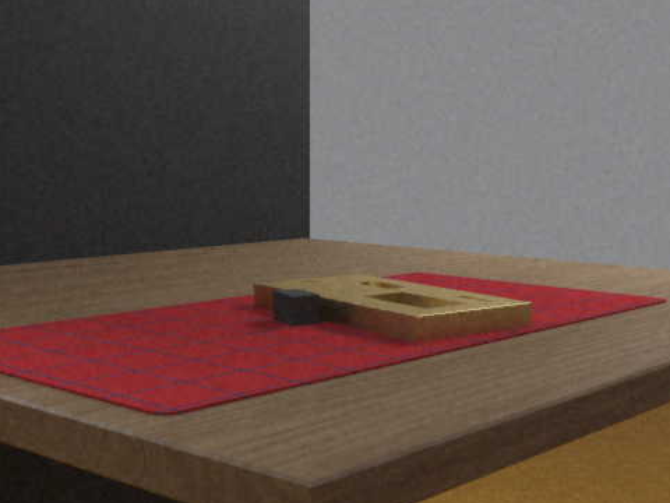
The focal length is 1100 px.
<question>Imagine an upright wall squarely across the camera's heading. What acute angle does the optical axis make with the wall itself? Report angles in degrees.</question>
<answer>84 degrees</answer>
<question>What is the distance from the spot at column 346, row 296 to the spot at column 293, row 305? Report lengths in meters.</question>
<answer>0.048 meters</answer>
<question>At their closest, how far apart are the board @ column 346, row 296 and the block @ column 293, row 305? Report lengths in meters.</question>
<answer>0.004 meters</answer>
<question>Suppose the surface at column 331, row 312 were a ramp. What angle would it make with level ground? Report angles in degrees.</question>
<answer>90 degrees</answer>
